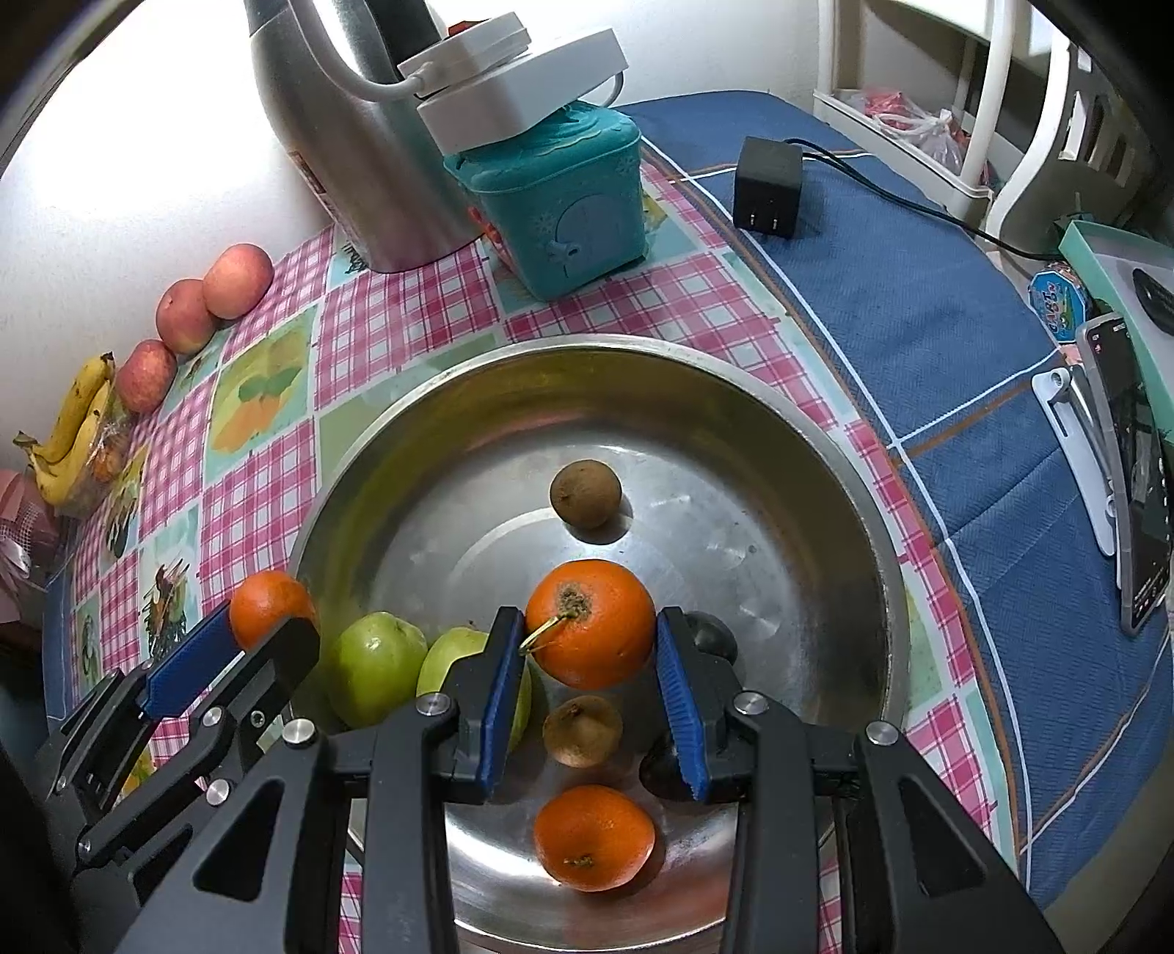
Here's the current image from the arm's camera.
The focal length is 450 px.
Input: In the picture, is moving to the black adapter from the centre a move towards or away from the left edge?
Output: Away from.
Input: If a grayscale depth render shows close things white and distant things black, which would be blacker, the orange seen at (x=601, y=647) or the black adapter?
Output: The black adapter.
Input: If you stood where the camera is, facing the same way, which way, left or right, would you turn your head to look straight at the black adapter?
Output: Right.
